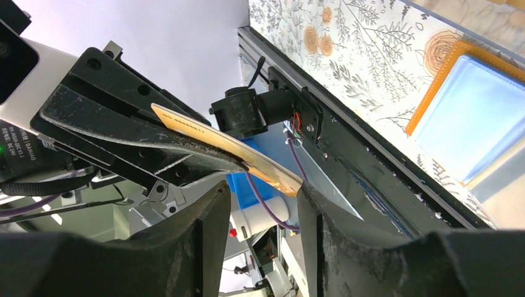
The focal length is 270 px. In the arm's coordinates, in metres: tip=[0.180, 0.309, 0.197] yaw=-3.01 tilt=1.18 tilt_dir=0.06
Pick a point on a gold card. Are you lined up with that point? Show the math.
Gold card: at (265, 168)
Where the gripper would land if it went straight down: (283, 177)
Gap right in the image ≈ -0.008 m
Gap up in the image ≈ 0.003 m
Image right, in the arm's axes = (cos(yaw), sin(yaw)) = (cos(-3.01), sin(-3.01)) = (-0.991, -0.131)
Image up, in the arm's axes = (-sin(yaw), cos(yaw)) = (0.131, -0.991)
Move = gap right × image right + gap up × image up = -0.008 × (-0.991, -0.131) + 0.003 × (0.131, -0.991) = (0.008, -0.002) m
Goal = tip + move = (0.180, 0.309) + (0.008, -0.002) = (0.188, 0.307) m
Distance to move = √(0.008² + (-0.002)²) = 0.008 m
Lined up (within 0.02 m)? 0.008 < 0.02, so yes
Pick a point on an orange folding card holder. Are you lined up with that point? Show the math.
Orange folding card holder: at (462, 47)
Where the gripper would land if it went straight down: (283, 177)
Gap right in the image ≈ -0.043 m, after correcting for the viewing angle (in raw pixels, the point is right of the landing spot)
Gap up in the image ≈ 0.026 m
Image right, in the arm's axes = (cos(yaw), sin(yaw)) = (cos(-3.01), sin(-3.01)) = (-0.991, -0.131)
Image up, in the arm's axes = (-sin(yaw), cos(yaw)) = (0.131, -0.991)
Move = gap right × image right + gap up × image up = -0.043 × (-0.991, -0.131) + 0.026 × (0.131, -0.991) = (0.046, -0.020) m
Goal = tip + move = (0.180, 0.309) + (0.046, -0.020) = (0.226, 0.289) m
Distance to move = √(0.046² + (-0.020)²) = 0.050 m
Lined up (within 0.02 m)? 0.050 ≥ 0.02, so no
